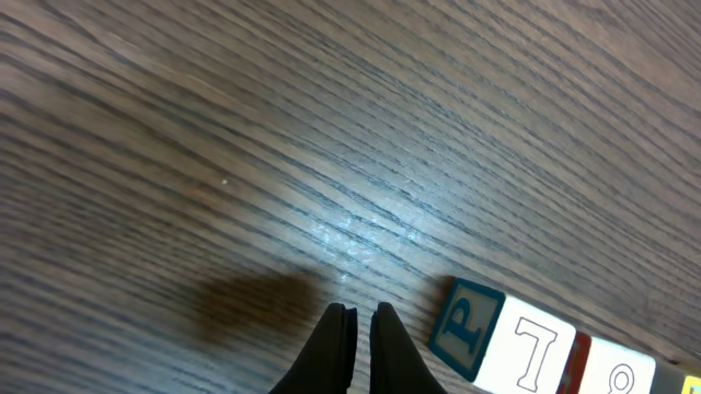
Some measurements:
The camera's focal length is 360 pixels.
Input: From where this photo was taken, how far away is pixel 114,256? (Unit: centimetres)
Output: 11 cm
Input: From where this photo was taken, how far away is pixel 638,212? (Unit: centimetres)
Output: 16 cm
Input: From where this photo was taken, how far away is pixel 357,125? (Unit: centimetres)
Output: 13 cm
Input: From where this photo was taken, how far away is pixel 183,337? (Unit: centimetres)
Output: 11 cm
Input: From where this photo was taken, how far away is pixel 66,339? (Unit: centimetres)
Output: 11 cm
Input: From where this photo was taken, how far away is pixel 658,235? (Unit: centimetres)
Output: 17 cm
